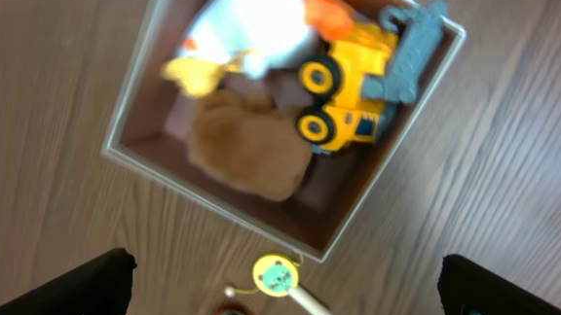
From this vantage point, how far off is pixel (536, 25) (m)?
Pixel (536, 25) sits 0.265m from the camera.
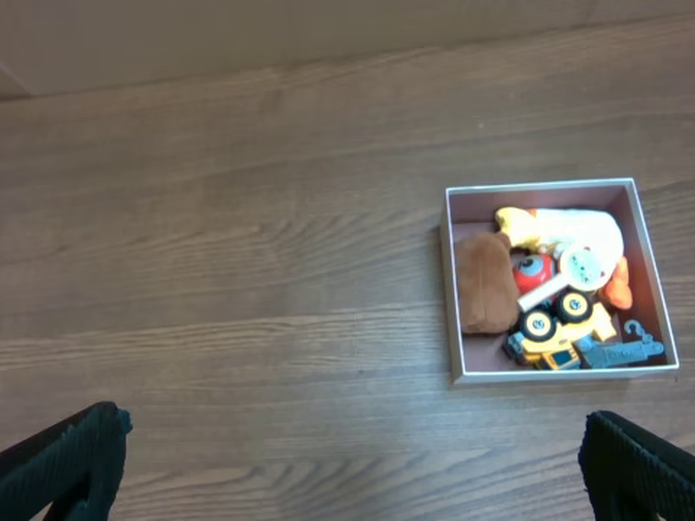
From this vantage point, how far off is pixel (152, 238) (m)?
Pixel (152, 238) sits 0.609m from the camera.
